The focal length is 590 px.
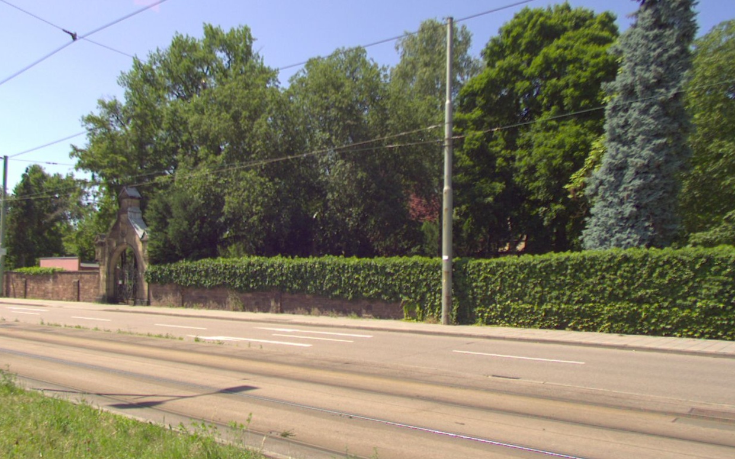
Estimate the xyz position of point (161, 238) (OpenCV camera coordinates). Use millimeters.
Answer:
(-10911, 441, 30168)

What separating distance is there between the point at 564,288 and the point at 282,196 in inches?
573

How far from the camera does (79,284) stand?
35.1m

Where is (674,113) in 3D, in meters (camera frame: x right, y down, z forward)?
(9.47, -3.50, 20.25)

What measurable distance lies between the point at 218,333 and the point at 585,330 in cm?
1097

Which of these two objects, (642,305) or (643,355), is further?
(642,305)

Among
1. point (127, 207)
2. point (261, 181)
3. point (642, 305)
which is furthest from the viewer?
point (127, 207)

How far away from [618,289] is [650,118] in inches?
207

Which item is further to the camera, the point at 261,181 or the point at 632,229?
the point at 261,181

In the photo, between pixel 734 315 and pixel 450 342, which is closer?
pixel 450 342

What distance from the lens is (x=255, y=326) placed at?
65.5 ft

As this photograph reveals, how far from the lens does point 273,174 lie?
30.1 meters

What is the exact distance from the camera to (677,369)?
11629 mm

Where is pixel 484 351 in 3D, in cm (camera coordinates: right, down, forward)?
(264, 274, 1397)

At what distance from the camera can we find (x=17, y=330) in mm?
16760

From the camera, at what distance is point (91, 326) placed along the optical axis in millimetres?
19805

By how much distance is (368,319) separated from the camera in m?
22.0

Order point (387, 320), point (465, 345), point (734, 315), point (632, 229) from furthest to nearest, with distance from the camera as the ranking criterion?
point (387, 320), point (632, 229), point (734, 315), point (465, 345)

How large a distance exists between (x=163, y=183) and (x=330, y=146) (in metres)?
10.2

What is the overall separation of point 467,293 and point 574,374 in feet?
33.5

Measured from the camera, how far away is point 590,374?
11.0 meters

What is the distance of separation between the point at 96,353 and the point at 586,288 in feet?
46.7

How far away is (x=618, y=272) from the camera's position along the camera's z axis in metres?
18.5
